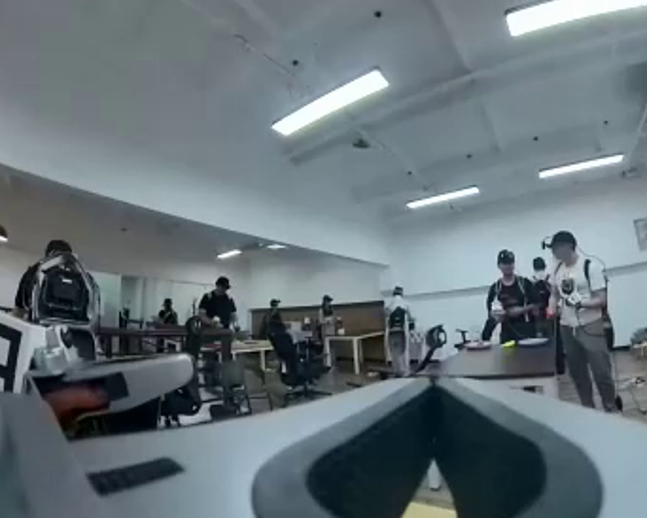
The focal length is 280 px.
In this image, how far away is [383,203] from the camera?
17.473 ft

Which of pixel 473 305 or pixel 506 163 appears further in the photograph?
pixel 473 305

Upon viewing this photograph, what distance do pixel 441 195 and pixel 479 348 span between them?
8.110 ft

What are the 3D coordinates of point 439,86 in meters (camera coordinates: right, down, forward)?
(1.060, -1.774, 2.428)

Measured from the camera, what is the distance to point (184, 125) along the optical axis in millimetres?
3327

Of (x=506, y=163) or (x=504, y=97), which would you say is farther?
(x=506, y=163)

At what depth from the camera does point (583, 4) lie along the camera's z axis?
797mm

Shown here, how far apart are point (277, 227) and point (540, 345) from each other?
342.4 centimetres

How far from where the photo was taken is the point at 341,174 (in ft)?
15.375

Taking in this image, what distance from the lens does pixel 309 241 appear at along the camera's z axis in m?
4.397

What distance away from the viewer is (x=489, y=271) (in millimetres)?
4366

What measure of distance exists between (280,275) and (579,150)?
688.7 cm

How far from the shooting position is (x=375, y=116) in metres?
3.073

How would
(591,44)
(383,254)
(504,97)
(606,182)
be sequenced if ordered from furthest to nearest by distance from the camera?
1. (383,254)
2. (606,182)
3. (504,97)
4. (591,44)

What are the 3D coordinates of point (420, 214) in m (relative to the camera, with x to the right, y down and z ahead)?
(1.878, -0.882, 5.375)

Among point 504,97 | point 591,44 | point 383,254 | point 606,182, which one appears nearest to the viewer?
point 591,44

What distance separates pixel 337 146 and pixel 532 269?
365.3 centimetres

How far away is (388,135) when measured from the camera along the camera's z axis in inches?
139.66

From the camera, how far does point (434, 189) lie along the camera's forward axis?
13.669 feet

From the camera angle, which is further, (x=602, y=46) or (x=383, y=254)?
(x=383, y=254)

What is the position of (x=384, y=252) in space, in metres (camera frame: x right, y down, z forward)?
(1.179, -0.124, 5.551)

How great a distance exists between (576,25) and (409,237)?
4488mm

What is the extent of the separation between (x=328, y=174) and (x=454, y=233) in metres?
2.516
